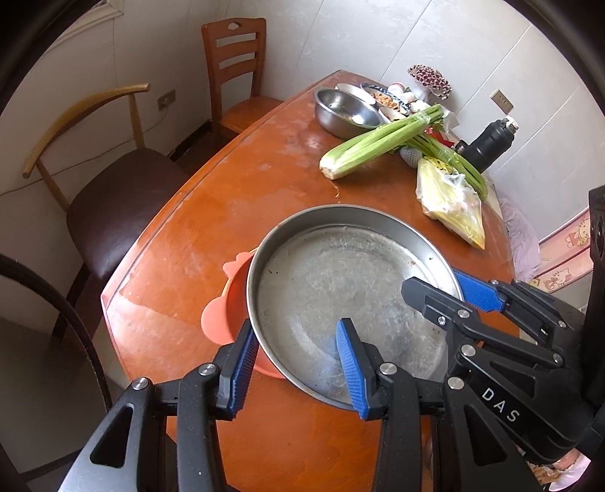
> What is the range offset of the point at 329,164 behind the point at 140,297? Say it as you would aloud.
one hundred twenty-eight millimetres
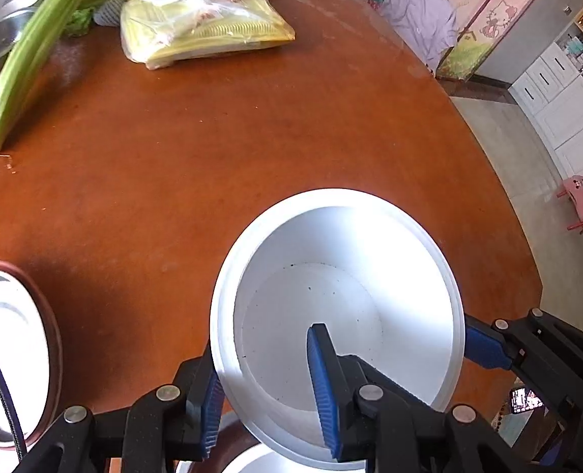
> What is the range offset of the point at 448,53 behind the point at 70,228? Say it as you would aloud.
one thousand four hundred thirty-three millimetres
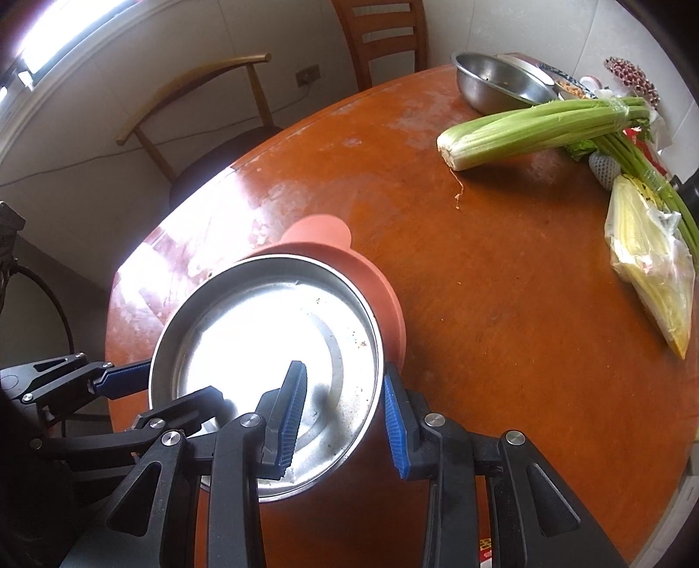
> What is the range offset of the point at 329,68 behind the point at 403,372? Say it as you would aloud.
six hundred fifty-six millimetres
